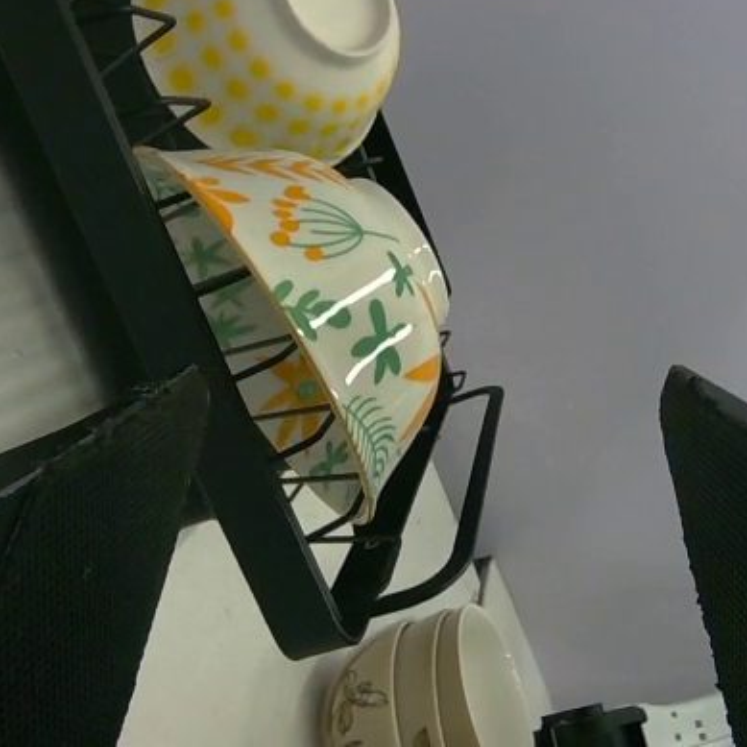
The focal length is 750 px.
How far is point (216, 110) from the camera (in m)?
0.297
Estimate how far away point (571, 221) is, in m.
0.861
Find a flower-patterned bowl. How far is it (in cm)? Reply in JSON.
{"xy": [335, 256], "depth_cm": 17.7}
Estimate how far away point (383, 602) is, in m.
0.206
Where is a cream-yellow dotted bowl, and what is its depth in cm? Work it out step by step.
Pixel: (285, 35)
Opposite edges: (169, 31), (398, 31)
Size in the image = 398 − 169 = 229 px
True size ≈ 9.1 cm
Depth = focal length × true size ÷ size in the image = 750 × 9.1 ÷ 229 = 29.8 cm
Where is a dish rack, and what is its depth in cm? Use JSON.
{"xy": [33, 31], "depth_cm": 16.7}
